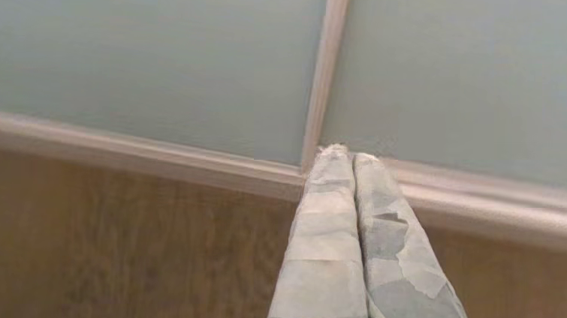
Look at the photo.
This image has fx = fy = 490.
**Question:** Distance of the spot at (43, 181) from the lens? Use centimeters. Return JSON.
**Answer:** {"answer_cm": 74.8}

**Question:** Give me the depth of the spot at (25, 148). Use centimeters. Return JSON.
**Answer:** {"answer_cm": 77.1}

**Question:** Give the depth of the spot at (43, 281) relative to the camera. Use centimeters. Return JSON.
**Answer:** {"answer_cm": 66.8}

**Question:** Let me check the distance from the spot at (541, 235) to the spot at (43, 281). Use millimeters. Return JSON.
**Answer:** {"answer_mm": 734}

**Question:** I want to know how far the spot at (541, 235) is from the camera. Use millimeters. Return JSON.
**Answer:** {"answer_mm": 725}

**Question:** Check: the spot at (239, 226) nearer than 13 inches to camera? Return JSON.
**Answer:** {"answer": false}

